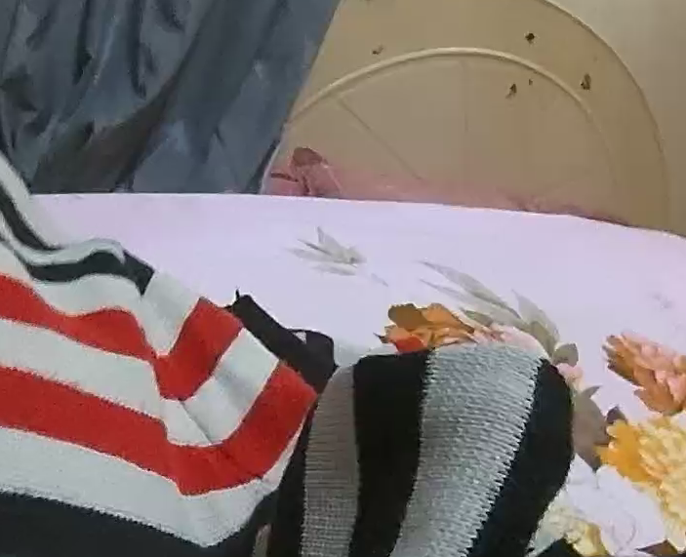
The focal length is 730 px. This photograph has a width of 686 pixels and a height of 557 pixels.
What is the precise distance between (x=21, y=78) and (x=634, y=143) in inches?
72.20

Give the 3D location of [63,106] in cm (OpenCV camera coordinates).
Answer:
(-53.3, -35.7, 133.4)

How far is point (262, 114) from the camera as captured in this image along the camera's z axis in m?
1.445

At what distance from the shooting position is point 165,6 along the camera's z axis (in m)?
1.271

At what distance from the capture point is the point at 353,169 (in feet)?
5.942

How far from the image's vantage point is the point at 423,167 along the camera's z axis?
1.901 metres

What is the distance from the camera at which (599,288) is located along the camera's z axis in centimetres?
59.0

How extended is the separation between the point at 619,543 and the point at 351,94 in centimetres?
153.9

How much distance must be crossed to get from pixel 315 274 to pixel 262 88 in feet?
3.474

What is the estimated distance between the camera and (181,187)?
145.7 cm

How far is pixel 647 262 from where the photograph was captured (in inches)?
27.81

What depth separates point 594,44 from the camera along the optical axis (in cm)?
201.2

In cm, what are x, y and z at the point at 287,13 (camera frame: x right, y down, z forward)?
(-10.7, -54.9, 142.2)

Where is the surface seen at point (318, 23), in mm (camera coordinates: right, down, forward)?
(-45, -526, 1431)

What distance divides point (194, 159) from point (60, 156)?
0.911ft

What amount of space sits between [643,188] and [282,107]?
4.796 feet

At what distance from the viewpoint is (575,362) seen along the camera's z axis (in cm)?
45.1
